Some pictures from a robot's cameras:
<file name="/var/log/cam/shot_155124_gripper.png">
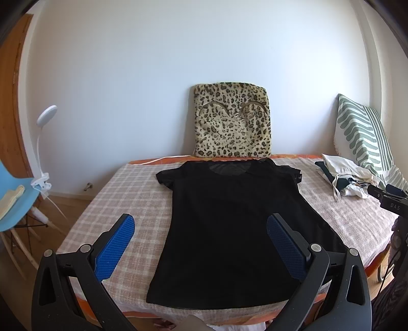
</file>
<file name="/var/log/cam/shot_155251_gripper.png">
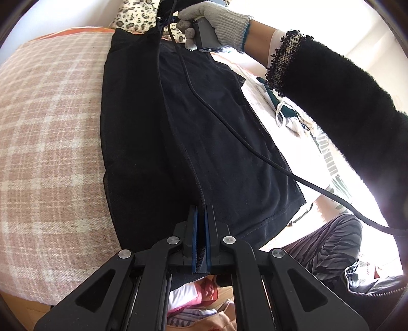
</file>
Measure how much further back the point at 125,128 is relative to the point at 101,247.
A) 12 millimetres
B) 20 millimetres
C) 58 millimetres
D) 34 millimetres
C
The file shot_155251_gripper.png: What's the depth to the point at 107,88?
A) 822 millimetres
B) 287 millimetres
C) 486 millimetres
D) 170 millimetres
D
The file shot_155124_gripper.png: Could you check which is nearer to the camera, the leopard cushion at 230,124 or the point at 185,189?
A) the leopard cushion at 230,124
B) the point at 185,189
B
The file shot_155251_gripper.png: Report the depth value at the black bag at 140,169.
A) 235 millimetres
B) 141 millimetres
B
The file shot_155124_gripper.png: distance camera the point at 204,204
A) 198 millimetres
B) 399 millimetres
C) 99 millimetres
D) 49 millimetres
B
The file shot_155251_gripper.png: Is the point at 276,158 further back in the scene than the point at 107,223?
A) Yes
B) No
A
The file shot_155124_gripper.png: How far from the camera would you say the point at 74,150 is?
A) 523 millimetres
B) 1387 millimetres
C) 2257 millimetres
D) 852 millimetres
D
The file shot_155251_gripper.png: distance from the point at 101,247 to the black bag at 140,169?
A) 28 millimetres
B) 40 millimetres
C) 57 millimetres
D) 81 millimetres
D
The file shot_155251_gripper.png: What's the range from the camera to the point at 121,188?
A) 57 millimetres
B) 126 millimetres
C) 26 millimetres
B
